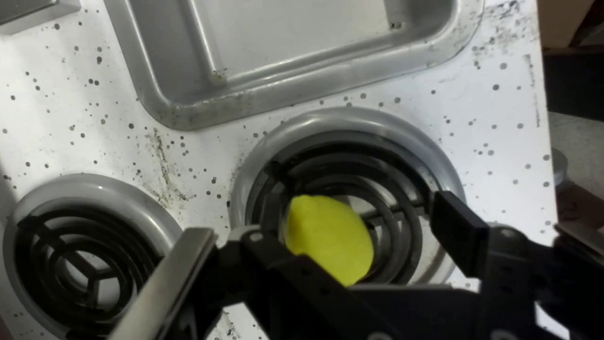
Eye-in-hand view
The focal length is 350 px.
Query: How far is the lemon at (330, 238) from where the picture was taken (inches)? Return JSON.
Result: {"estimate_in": 6.7}
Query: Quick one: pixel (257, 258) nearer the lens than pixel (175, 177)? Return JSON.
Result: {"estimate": true}
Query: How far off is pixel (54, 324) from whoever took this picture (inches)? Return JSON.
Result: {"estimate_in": 8.9}
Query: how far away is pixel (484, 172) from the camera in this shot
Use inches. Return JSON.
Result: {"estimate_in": 7.6}
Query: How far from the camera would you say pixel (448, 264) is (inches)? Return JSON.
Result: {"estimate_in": 7.6}
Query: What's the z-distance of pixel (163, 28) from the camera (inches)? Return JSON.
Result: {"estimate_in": 7.8}
